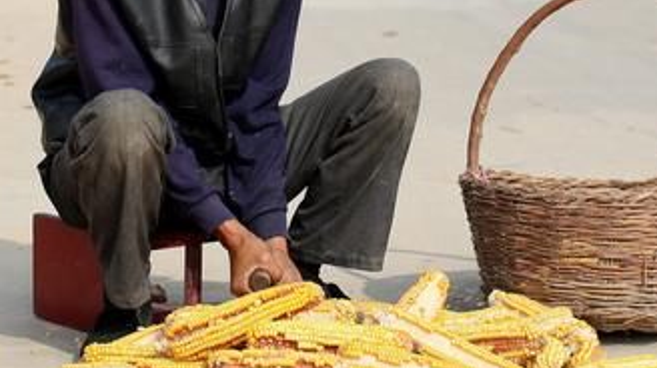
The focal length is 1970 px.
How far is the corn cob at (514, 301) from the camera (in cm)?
485.5
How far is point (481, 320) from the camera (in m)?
4.70
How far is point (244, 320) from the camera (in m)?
4.50
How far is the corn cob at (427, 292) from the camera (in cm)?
479.7
